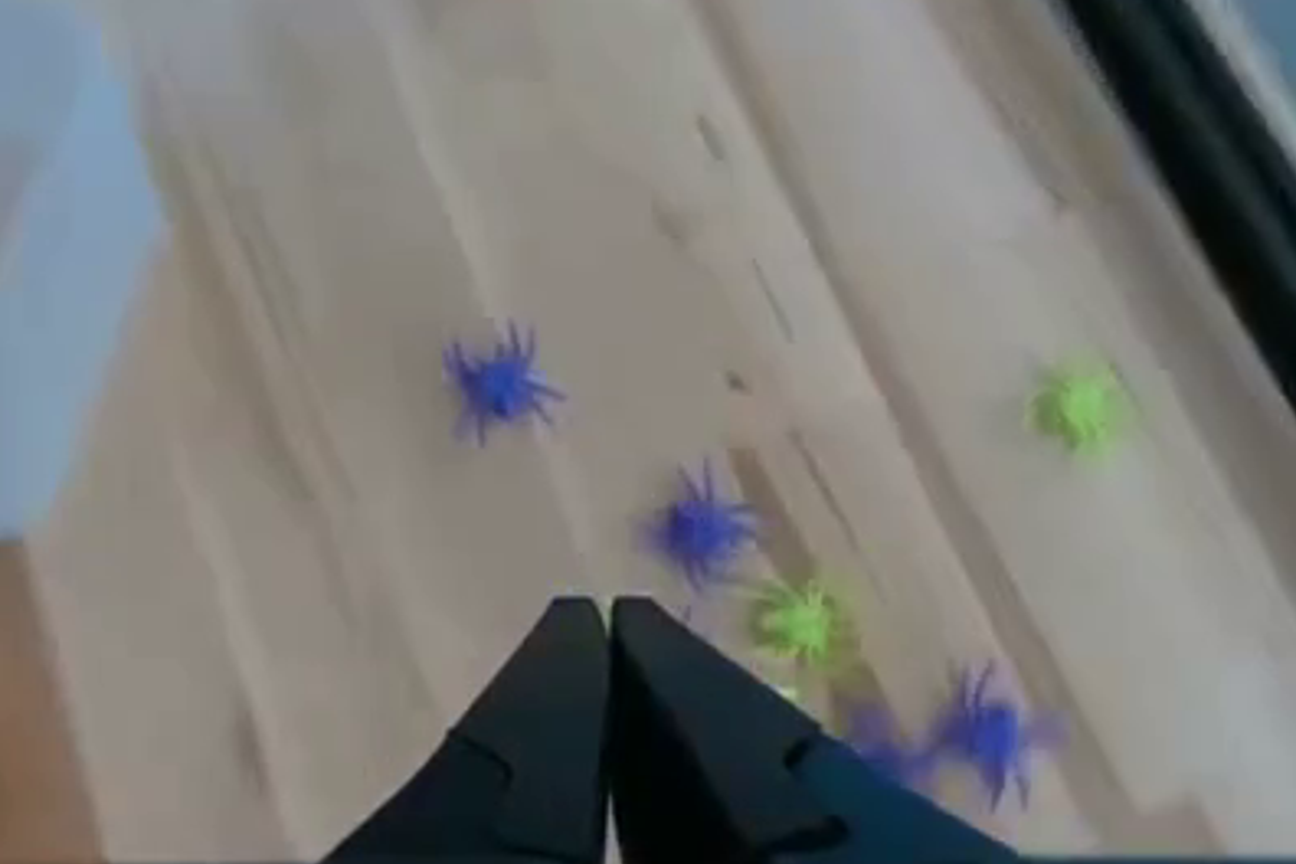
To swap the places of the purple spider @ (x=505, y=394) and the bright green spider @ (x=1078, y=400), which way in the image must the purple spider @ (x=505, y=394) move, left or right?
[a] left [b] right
[b] right

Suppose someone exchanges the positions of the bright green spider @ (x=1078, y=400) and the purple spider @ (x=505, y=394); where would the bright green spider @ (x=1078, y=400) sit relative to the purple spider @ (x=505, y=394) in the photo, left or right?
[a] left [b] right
[a] left

